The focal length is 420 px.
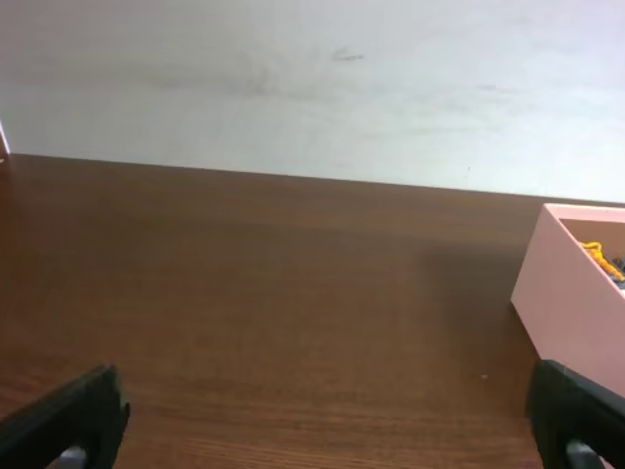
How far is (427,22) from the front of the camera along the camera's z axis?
0.52m

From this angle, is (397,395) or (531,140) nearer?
(397,395)

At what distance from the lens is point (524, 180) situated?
59.9 cm

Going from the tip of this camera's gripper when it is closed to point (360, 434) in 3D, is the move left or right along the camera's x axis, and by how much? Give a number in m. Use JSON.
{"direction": "right", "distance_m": 0.028}

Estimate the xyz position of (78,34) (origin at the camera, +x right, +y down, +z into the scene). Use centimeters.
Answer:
(-31.1, -26.7, 57.5)

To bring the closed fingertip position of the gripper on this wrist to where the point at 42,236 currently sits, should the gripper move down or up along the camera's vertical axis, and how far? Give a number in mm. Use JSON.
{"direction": "up", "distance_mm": 32}

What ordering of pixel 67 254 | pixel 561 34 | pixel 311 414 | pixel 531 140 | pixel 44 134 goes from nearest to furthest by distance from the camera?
pixel 311 414
pixel 67 254
pixel 561 34
pixel 531 140
pixel 44 134

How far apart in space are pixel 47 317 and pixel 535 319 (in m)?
0.41

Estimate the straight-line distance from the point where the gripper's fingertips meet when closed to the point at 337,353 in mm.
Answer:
244

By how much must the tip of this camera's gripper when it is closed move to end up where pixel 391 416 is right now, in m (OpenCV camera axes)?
(0.050, 0.088, 0.186)

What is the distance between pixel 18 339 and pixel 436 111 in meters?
0.52

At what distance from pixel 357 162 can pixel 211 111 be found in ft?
0.72

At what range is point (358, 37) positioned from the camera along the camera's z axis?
1.753 feet

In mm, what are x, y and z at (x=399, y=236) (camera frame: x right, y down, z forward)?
(102, 2, 490)

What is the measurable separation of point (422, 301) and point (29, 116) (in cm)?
62.6

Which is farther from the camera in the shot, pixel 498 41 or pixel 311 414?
pixel 498 41

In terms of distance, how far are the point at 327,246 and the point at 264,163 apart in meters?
0.22

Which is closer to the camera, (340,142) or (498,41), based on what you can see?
(498,41)

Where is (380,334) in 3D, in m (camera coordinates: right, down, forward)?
(0.057, 0.083, 0.350)

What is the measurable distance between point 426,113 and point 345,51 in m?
0.14

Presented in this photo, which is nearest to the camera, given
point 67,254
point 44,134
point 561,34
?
point 67,254

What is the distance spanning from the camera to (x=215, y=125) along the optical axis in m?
0.61

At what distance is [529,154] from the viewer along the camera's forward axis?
0.58 meters

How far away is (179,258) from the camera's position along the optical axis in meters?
0.44

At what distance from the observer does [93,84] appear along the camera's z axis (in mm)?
603

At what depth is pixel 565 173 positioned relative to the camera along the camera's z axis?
1.926 feet

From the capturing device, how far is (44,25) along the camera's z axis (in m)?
0.57
